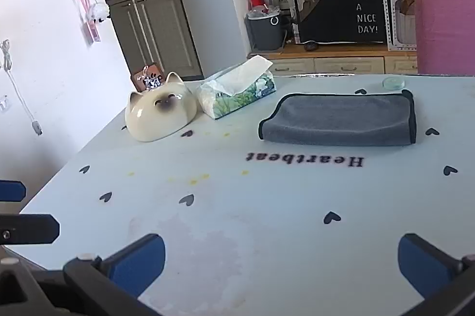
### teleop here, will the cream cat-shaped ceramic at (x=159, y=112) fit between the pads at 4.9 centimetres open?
Nope.

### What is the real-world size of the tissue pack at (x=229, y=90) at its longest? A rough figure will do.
Around 18 centimetres.

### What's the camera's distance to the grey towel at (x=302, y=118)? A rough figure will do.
Around 74 centimetres.

